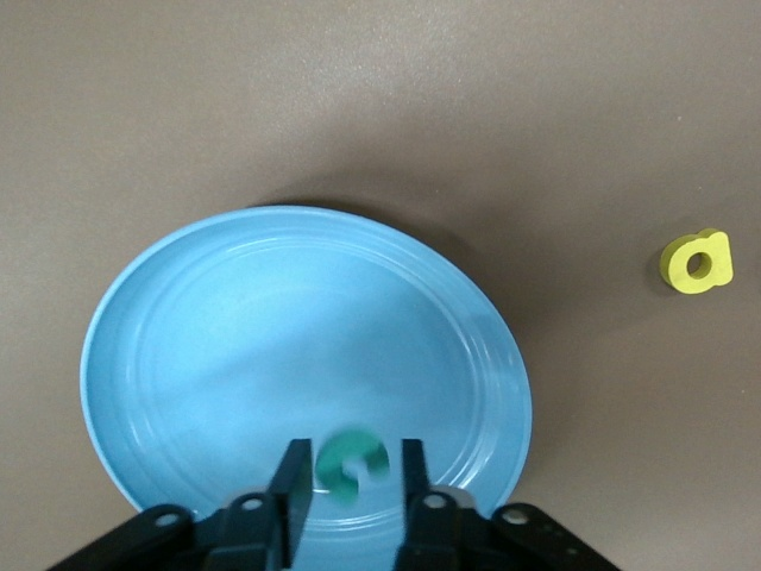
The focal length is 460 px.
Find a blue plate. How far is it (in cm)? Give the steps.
Position in the image: (270, 326)
Edges: (99, 304), (521, 466)
Apparent span = sqrt((521 - 99)**2 + (466 - 304)**2) = 452 px
True span ~ 19.1 cm
Distance from the camera = focal length * true span / apparent span = 460 * 19.1 / 452 = 19.4 cm
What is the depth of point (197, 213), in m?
0.194
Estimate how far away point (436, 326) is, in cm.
19.6
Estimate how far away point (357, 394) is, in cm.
21.4
